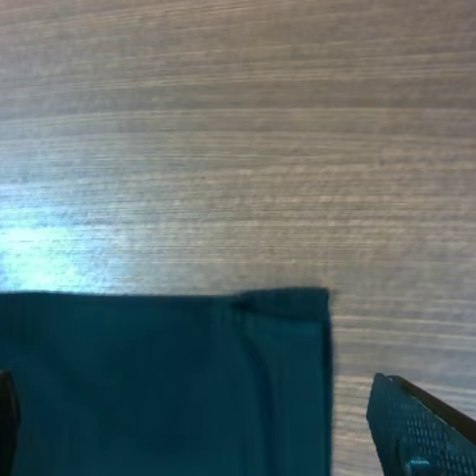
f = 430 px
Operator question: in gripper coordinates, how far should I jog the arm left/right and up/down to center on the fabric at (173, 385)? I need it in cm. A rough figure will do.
left 1 cm, then down 8 cm

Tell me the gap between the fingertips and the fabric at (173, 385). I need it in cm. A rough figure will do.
12 cm

